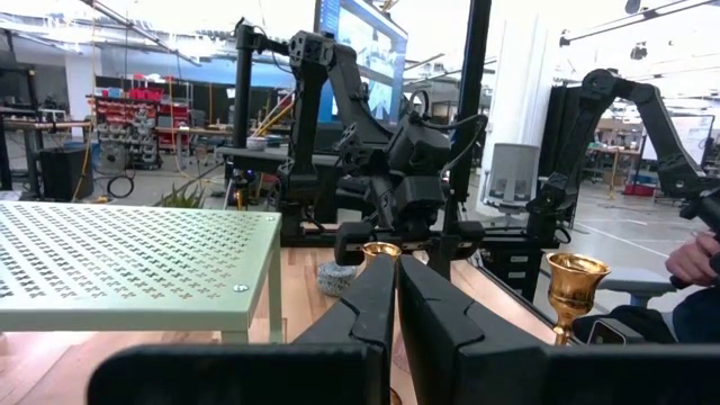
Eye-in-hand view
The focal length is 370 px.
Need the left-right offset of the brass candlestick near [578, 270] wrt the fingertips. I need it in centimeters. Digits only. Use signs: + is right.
+10.6
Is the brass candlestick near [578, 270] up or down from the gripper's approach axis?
down
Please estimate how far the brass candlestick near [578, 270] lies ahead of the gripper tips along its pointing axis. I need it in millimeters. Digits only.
75
